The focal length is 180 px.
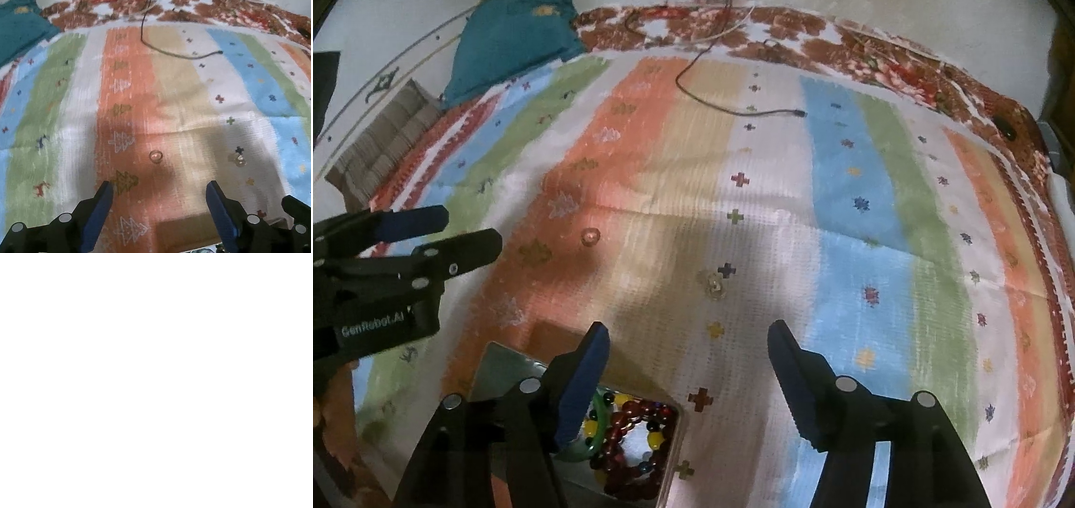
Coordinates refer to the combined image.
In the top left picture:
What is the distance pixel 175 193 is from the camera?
0.228 meters

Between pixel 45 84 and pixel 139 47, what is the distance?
0.821ft

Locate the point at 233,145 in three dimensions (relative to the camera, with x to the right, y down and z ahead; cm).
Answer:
(13.0, 3.1, 27.3)

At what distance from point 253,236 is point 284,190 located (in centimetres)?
24.4

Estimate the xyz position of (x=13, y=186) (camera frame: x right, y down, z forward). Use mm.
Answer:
(-245, 95, 215)

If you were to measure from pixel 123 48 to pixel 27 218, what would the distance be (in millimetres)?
419

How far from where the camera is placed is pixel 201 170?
0.249m

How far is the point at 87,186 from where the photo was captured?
8.83 inches

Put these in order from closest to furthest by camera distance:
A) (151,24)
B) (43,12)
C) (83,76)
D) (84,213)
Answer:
(84,213)
(83,76)
(151,24)
(43,12)

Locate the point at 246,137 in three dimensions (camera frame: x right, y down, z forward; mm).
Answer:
(160, 16, 280)

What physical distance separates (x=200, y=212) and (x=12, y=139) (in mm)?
365

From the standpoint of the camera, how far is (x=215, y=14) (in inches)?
23.59

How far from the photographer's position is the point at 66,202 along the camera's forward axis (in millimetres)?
210

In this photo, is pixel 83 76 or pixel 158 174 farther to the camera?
pixel 83 76

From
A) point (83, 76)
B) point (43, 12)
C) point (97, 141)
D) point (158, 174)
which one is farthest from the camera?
point (43, 12)

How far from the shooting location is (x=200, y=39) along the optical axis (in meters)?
0.463

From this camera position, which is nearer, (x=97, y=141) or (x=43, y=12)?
(x=97, y=141)

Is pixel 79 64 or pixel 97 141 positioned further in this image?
pixel 79 64

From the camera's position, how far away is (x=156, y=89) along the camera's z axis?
33.9cm

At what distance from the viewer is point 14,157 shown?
0.244 meters

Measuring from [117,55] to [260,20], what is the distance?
70.8 centimetres

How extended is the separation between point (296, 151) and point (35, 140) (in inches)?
19.44

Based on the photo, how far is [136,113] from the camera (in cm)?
30.2
